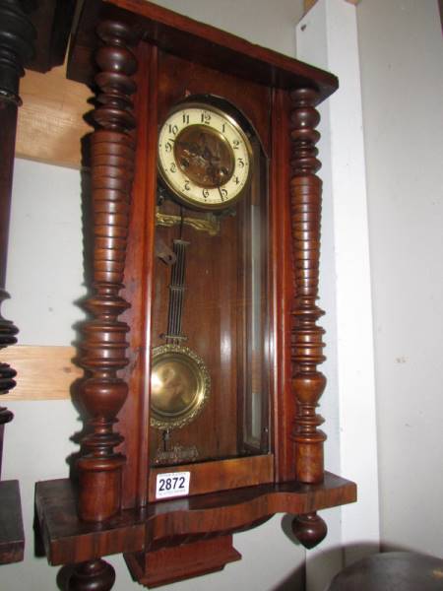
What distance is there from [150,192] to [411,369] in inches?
24.6

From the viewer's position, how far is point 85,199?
831 mm

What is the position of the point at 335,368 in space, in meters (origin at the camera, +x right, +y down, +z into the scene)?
(0.25, 0.16, 0.95)

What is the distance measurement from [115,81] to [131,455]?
0.54 metres

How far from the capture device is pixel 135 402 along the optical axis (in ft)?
2.06

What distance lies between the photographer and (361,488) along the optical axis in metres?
0.94

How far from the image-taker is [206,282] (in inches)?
32.3

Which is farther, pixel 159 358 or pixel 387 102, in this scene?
pixel 387 102

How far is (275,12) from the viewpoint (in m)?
1.13

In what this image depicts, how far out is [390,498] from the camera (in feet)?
3.06

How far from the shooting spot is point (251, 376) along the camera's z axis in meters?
0.79

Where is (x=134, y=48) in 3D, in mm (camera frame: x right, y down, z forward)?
(-137, -389, 684)

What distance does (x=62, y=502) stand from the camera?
639 millimetres

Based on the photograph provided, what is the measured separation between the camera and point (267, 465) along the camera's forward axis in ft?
2.39

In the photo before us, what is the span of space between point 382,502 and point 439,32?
98 centimetres

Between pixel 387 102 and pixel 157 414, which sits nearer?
pixel 157 414

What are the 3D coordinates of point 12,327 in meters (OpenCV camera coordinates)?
(-0.28, 0.04, 0.58)

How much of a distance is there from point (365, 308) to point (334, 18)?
0.72m

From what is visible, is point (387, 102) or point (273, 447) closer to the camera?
point (273, 447)

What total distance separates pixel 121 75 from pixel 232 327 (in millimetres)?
456

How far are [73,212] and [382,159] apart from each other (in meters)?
0.69
